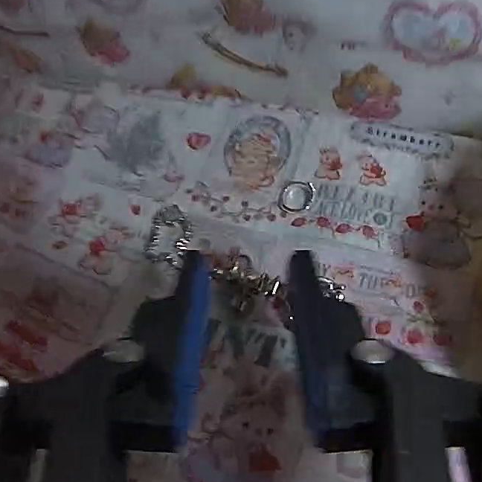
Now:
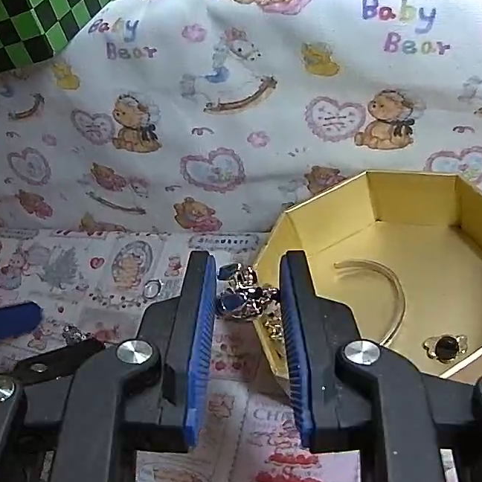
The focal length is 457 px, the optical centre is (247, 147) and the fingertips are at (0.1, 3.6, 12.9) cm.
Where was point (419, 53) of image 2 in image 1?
out of view
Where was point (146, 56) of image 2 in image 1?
out of view
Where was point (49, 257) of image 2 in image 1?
[117, 124]
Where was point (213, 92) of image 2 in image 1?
out of view
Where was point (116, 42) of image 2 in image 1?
out of view
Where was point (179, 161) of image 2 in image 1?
[387, 5]
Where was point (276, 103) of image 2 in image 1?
out of view
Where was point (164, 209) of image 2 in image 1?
[322, 75]
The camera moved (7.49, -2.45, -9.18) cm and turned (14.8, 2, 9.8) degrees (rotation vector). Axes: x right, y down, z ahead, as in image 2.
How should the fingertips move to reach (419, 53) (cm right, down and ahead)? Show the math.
In image 1: out of view, so can't triangulate
Depth by eye ≈ 17.8 cm
Right of the camera ≈ 7.2 cm
Down from the camera ≈ -3.9 cm
Offset = (right, down, depth) - fingertips = (7.2, -3.9, 17.8) - (0.1, 3.6, 12.9) = (7.1, -7.5, 4.9) cm
Between the fingers? no
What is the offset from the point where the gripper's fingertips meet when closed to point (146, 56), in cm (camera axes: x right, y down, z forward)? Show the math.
In image 1: out of view, so can't triangulate
Depth by eye ≈ 21.2 cm
Right of the camera = (x - centre x) × depth / focal length = (146 - 247) × 21.2 / 457 = -4.7 cm
Down from the camera = (y - centre y) × depth / focal length = (56 - 147) × 21.2 / 457 = -4.2 cm
Offset = (right, down, depth) - fingertips = (-4.7, -4.2, 21.2) - (0.1, 3.6, 12.9) = (-4.8, -7.8, 8.3) cm
Between the fingers? no
